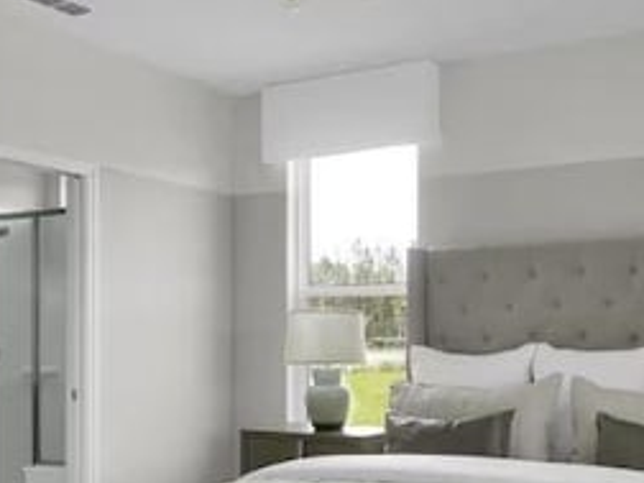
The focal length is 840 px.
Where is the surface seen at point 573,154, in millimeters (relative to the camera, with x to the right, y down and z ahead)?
(1194, -418, 3892)

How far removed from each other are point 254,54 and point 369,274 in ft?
4.12

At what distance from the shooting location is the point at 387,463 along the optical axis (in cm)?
264

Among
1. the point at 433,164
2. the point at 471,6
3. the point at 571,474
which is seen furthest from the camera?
the point at 433,164

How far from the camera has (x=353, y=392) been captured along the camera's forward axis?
4.66m

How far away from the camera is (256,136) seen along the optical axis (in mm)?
5078

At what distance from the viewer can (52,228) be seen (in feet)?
16.2

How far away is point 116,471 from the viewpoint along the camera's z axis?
4398 millimetres

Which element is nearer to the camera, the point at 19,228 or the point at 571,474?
the point at 571,474

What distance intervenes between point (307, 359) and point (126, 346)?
963mm

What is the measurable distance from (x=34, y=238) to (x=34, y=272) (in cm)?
18

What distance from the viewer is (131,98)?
15.3ft

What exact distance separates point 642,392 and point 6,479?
361cm

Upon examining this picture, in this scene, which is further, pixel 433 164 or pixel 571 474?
pixel 433 164

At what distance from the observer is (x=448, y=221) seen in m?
4.27

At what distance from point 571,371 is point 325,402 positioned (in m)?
1.34

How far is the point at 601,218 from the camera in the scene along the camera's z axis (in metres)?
3.77

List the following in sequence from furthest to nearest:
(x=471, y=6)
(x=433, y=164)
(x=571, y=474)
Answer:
(x=433, y=164) > (x=471, y=6) > (x=571, y=474)

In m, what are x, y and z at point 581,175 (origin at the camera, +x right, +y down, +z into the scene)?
(1.22, -0.32, 3.85)

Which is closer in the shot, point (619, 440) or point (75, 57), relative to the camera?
point (619, 440)

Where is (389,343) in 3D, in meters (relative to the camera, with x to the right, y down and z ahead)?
(0.38, 0.56, 4.57)

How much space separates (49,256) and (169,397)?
3.28 ft

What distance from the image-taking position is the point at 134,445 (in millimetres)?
4496
